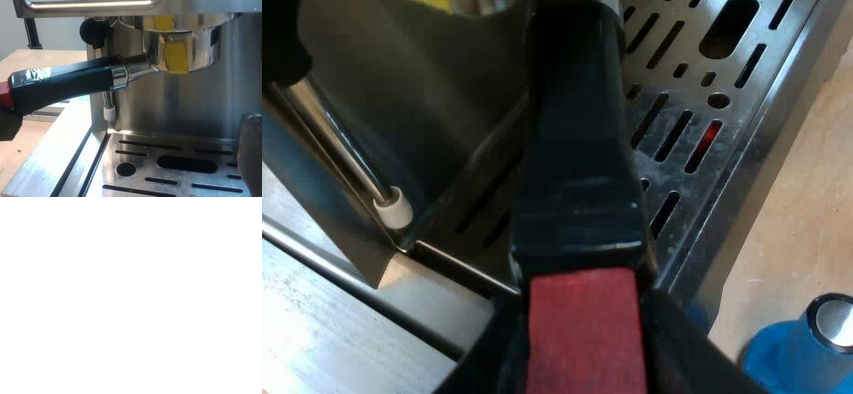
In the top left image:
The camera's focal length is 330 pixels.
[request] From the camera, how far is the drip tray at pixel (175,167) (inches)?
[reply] 12.4 inches or so.
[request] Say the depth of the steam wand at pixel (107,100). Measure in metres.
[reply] I'd say 0.352 metres.
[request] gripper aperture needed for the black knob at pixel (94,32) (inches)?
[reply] It measures about 1.1 inches.
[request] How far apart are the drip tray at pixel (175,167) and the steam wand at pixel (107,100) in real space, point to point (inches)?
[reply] Estimated: 3.8 inches.
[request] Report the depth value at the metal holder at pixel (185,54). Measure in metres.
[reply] That's 0.238 metres.
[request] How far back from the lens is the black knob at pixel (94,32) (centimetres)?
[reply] Roughly 31.8 centimetres from the viewpoint.
